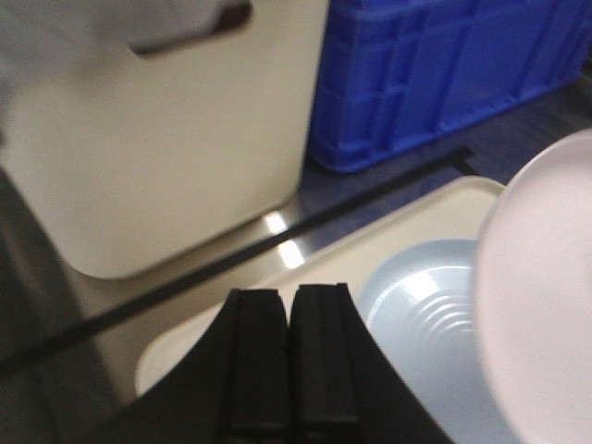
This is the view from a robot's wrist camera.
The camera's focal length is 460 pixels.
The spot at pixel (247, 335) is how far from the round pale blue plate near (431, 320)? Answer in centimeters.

Around 28.8 cm

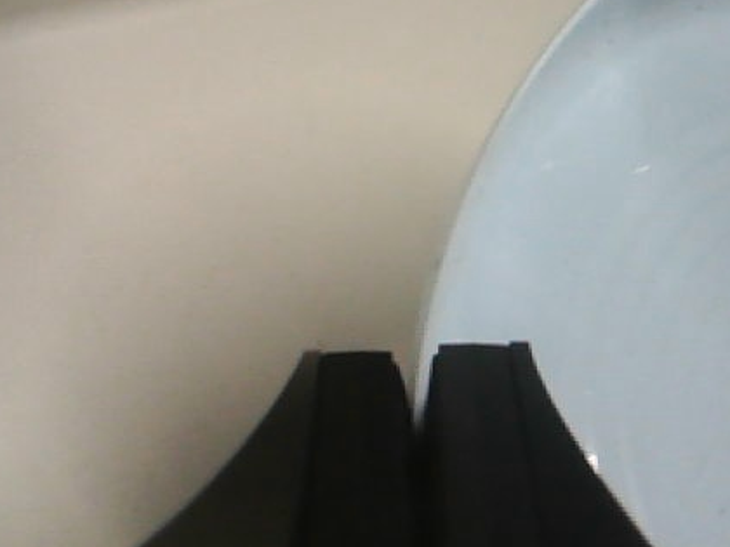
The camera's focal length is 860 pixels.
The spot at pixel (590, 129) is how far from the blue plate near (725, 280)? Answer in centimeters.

Around 4.1 cm

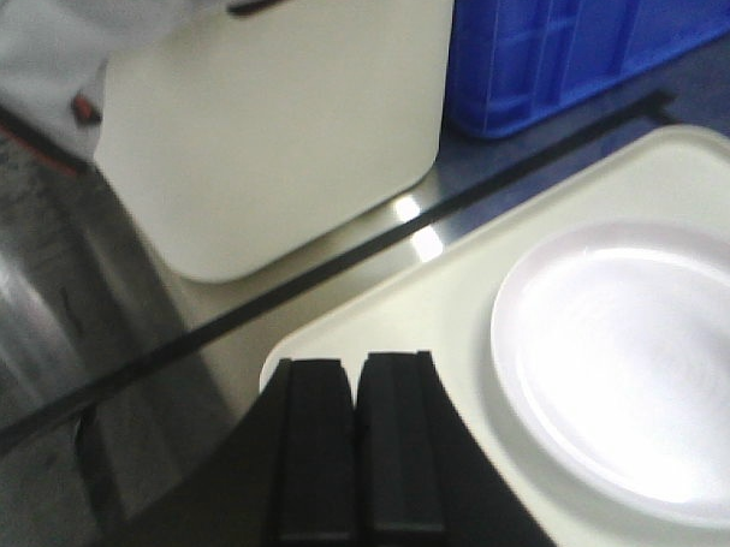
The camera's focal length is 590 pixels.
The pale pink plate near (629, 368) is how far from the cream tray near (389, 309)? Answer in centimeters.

Around 14.2 cm

